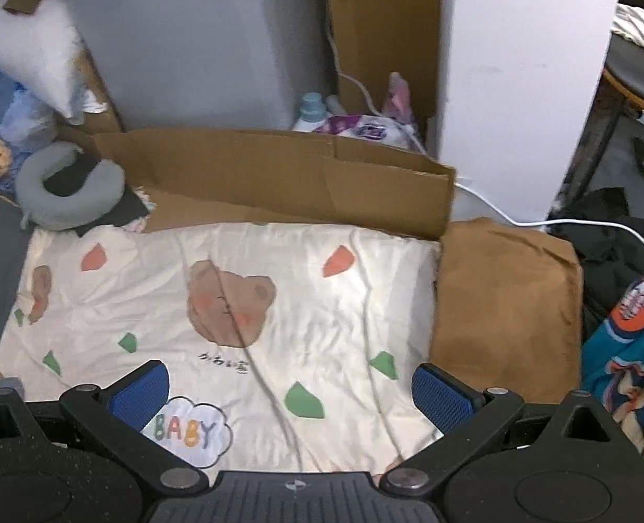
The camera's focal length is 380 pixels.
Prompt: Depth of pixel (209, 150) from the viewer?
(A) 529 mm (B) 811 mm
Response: (B) 811 mm

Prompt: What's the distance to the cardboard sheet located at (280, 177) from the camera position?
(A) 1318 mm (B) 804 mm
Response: (B) 804 mm

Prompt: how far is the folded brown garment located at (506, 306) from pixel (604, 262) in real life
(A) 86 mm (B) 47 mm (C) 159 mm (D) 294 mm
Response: (D) 294 mm

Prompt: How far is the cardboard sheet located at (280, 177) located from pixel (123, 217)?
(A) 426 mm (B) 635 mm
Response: (A) 426 mm

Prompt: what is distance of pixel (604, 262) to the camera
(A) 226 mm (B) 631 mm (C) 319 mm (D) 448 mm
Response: (B) 631 mm

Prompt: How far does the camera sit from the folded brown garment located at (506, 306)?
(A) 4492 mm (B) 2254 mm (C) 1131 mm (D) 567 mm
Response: (D) 567 mm

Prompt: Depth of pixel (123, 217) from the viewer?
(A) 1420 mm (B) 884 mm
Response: (B) 884 mm

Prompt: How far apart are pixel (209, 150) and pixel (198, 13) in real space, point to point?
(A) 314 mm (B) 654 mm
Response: (A) 314 mm

